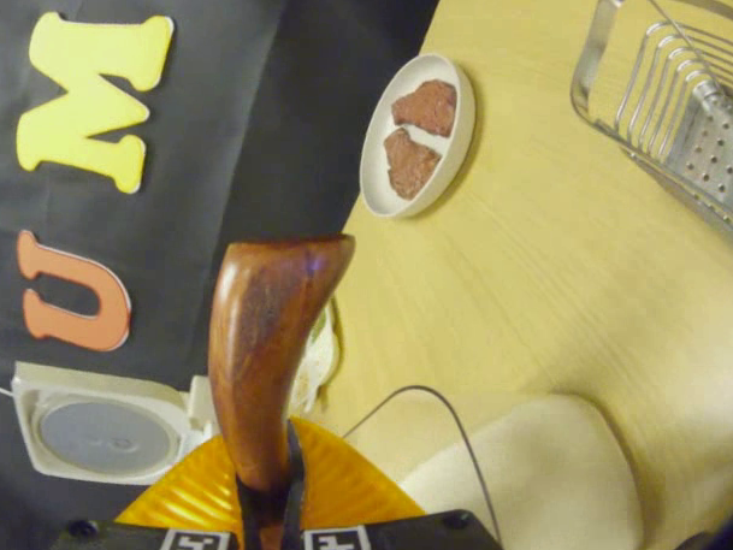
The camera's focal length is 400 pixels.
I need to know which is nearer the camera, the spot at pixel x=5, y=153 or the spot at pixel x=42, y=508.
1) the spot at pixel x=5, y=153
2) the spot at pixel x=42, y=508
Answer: 1) the spot at pixel x=5, y=153
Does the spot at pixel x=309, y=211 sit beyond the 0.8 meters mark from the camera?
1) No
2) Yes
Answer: 1) No
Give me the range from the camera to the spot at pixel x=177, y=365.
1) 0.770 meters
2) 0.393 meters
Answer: 1) 0.770 meters
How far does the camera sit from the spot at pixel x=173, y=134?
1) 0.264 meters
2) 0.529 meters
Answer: 2) 0.529 meters
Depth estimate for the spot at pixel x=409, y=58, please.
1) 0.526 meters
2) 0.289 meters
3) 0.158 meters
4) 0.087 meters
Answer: 1) 0.526 meters
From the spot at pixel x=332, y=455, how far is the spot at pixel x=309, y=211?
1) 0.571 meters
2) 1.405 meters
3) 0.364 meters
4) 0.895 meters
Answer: 1) 0.571 meters
